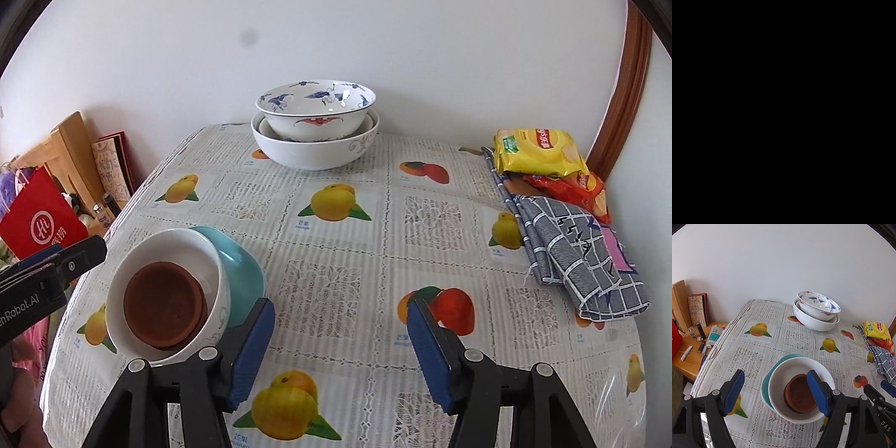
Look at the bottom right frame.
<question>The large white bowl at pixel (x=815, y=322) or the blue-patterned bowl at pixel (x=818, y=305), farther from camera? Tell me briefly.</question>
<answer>The blue-patterned bowl lies farther out.</answer>
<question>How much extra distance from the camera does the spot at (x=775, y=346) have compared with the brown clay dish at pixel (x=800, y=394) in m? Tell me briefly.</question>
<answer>0.146 m behind.</answer>
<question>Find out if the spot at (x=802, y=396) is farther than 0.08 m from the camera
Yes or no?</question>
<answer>Yes</answer>
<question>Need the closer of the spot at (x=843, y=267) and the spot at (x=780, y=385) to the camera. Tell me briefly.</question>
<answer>I'd say the spot at (x=780, y=385).</answer>
